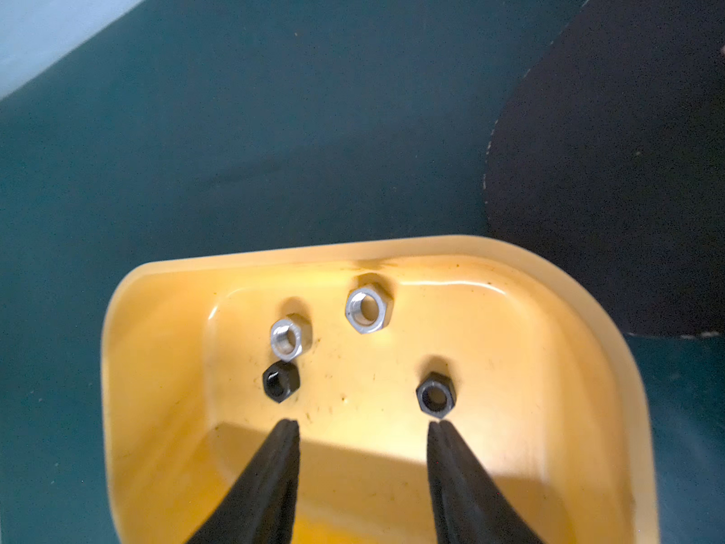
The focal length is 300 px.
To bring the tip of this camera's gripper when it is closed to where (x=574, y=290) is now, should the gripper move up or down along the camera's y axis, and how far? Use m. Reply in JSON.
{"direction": "up", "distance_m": 0.045}

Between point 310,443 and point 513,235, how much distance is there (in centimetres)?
16.2

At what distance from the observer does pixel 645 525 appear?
0.080 metres

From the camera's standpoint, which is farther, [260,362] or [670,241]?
[260,362]

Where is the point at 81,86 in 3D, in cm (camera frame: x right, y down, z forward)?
(-28.4, -17.4, 29.7)

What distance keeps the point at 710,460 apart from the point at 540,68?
0.166 metres

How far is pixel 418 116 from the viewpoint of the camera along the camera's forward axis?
0.561 feet

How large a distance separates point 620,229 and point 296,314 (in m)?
0.163

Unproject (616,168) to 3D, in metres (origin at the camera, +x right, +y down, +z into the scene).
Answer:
(0.098, -0.037, 0.120)

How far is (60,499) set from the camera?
1.017 ft

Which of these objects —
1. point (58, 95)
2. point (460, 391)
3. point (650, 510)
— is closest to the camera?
point (650, 510)

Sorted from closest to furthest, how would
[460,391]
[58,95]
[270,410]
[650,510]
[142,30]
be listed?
[650,510], [460,391], [270,410], [142,30], [58,95]

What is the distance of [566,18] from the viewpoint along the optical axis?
0.472 feet

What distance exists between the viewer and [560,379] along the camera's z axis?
0.139 meters

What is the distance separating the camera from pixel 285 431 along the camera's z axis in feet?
0.287

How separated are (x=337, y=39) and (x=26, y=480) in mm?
526

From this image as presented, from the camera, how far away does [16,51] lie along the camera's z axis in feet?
1.020

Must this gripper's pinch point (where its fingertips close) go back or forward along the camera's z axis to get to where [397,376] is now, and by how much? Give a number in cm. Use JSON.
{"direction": "forward", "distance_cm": 7.4}

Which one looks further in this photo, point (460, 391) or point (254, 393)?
point (254, 393)

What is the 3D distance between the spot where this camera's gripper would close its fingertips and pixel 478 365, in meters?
0.084

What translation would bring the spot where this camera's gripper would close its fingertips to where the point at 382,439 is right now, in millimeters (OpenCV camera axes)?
(13, 39, 78)

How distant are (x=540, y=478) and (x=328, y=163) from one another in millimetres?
192

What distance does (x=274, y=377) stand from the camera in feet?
0.624

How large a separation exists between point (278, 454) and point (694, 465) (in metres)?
0.169

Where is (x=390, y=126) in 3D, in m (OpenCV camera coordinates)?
(0.016, -0.079, 0.177)

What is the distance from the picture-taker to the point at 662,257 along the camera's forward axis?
0.114 metres
